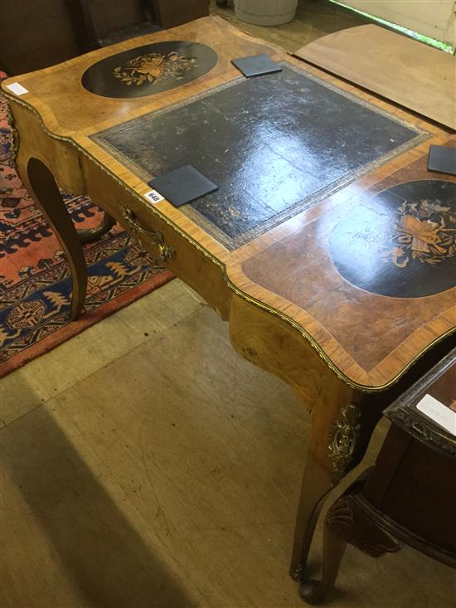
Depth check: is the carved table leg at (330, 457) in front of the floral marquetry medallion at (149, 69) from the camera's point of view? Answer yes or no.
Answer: yes
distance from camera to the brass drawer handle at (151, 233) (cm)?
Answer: approx. 210 centimeters
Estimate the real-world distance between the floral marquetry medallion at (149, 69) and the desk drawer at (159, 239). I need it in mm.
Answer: approx. 675 millimeters
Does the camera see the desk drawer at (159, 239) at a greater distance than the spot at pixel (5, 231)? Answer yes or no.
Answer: no
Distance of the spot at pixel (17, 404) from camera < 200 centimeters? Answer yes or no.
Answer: no
